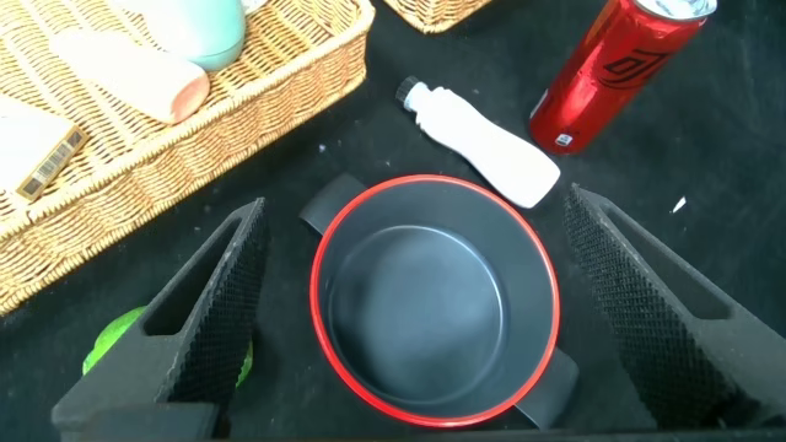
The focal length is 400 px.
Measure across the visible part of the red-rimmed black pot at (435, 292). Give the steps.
True size ≈ 14.3 cm
Edges: (310, 301), (558, 301)
Apparent size = 558 − 310 = 248 px
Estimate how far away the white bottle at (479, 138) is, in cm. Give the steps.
True size ≈ 14.9 cm
Edges: (406, 80), (547, 193)
Apparent size = √((547 − 406)² + (193 − 80)²) = 181 px
Distance from the camera = focal length × true size ÷ apparent size = 400 × 14.9 ÷ 181 = 32.9 cm
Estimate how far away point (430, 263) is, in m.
0.305
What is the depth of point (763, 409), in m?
0.062
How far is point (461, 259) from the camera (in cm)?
30.7
